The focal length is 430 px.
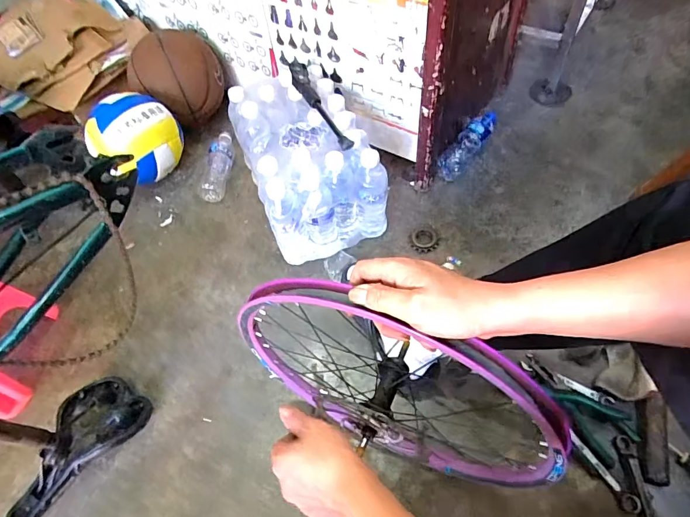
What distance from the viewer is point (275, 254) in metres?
0.94

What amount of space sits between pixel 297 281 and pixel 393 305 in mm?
118

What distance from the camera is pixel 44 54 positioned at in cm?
106.0

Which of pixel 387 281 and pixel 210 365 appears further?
pixel 210 365

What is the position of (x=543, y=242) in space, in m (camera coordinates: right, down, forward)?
(0.409, -0.033, 0.882)

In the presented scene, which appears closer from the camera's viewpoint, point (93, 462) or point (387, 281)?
point (387, 281)

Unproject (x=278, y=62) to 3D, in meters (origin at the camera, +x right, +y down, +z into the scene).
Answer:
(-0.162, -0.480, 1.045)

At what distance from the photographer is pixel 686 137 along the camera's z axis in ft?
3.34

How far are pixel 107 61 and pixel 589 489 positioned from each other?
4.549 ft

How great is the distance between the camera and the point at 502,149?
1.08m

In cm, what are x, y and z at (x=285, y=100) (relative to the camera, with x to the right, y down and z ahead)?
(-13.2, -34.8, 94.0)

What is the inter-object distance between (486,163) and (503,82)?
0.752 feet

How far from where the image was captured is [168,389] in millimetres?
787

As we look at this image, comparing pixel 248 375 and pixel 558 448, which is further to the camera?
pixel 248 375

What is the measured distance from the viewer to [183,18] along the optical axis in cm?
111.8

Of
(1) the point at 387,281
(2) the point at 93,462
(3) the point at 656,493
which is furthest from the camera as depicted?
(2) the point at 93,462

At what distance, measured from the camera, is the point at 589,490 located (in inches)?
25.37

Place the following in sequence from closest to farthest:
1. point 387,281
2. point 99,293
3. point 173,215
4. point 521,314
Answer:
point 521,314, point 387,281, point 99,293, point 173,215

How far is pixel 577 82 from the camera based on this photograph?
1.14 metres

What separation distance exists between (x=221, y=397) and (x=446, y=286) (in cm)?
56.9

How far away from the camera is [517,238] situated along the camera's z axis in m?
0.89

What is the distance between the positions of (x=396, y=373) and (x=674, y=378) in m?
0.28

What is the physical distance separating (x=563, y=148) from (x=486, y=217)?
306 mm
